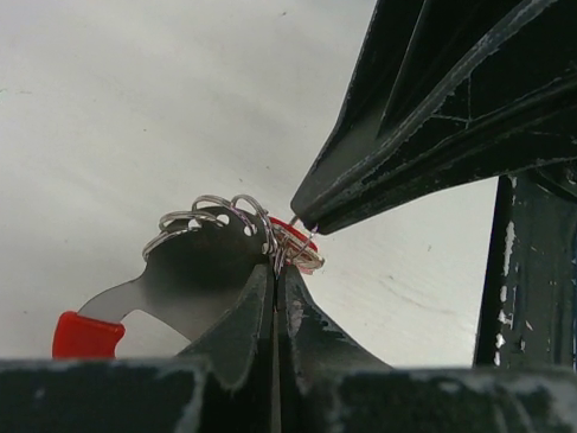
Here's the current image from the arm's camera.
<question>depth from camera for the spot at pixel (228,354)
Report lengths in centimeters. Round it. Say it as you would aloud.</question>
<answer>Eight centimetres.</answer>
<question>How far does the spot at pixel (486,344) lie from the point of view of this shot? Report lengths in centimeters. Round it. Say it as you would aloud.</question>
<answer>Twenty-eight centimetres.</answer>
<question>Quick check: how far is the spot at pixel (369,411) from the spot at pixel (140,323)? Report lengths in centimeters. Round it. Say it as you would aloud.</question>
<answer>Twenty centimetres.</answer>
<question>Estimate the distance from the camera to the spot at pixel (558,78). Report lengths in centimeters. Round it. Say it as you would aloud.</question>
<answer>Eight centimetres.</answer>
<question>Please report the distance between the lens and the spot at pixel (361,297). Report lengths in centimeters. Round it. Say it as you would aloud.</question>
<answer>Twenty-seven centimetres.</answer>
<question>Which one's nearer, the spot at pixel (140,323) or the spot at pixel (369,411)?</question>
<answer>The spot at pixel (369,411).</answer>
<question>Between the spot at pixel (486,344) and the spot at pixel (275,280), what's the distance? Report lengths in centimeters. Round it. Say it as you would aloud.</question>
<answer>Twenty-one centimetres.</answer>
